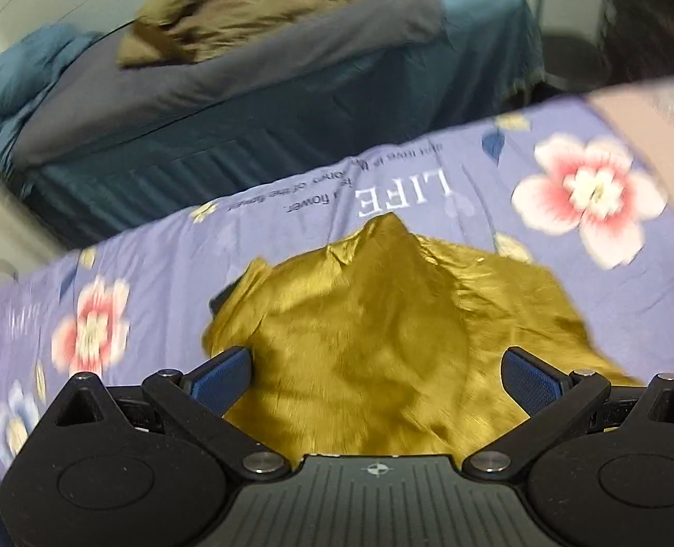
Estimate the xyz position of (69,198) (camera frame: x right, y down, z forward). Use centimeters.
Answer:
(-86.6, -22.4, 101.1)

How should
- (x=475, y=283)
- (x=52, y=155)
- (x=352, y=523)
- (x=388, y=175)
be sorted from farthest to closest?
(x=52, y=155)
(x=388, y=175)
(x=475, y=283)
(x=352, y=523)

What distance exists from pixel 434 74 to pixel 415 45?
73mm

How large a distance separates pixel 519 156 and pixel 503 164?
2.3 cm

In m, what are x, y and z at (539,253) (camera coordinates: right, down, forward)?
(0.173, -0.016, 0.300)

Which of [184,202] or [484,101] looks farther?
[184,202]

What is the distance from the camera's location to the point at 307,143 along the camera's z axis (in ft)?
2.564

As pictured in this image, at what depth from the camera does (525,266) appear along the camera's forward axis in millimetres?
279

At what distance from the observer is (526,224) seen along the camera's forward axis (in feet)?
1.040

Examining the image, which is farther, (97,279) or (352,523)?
(97,279)

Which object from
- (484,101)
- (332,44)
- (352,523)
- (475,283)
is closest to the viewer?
(352,523)

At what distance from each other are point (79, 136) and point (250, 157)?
505mm

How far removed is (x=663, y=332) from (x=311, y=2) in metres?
0.711

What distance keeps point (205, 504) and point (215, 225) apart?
37.7 cm

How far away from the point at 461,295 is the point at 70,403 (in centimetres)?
25.3

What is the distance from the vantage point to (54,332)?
37.0 cm

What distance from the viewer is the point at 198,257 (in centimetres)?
38.0

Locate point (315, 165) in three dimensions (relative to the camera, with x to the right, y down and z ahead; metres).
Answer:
(-0.050, -0.236, 0.833)

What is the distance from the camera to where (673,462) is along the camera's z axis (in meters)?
0.041

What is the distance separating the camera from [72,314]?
14.89 inches

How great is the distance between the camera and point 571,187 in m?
0.323

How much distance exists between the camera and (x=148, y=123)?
30.46 inches

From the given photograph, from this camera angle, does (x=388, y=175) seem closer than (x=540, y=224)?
No
